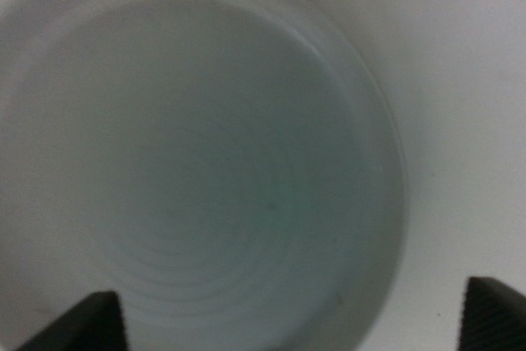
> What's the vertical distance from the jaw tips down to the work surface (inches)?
3.3
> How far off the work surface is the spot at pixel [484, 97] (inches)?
0.0
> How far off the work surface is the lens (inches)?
7.7
